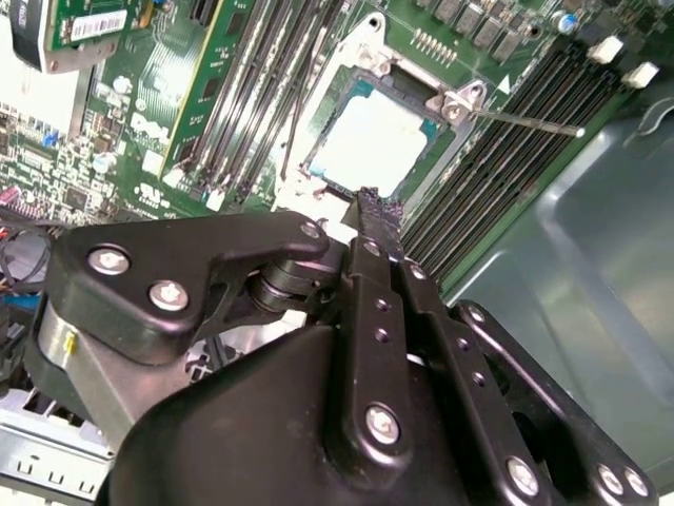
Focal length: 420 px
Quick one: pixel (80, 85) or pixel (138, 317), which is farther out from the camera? Pixel (80, 85)
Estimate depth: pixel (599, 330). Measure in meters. 0.156 m
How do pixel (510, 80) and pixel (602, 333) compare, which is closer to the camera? Pixel (602, 333)
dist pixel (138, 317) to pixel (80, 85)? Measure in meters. 0.184 m
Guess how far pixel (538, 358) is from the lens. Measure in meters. 0.176 m
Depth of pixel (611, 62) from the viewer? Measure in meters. 0.172 m
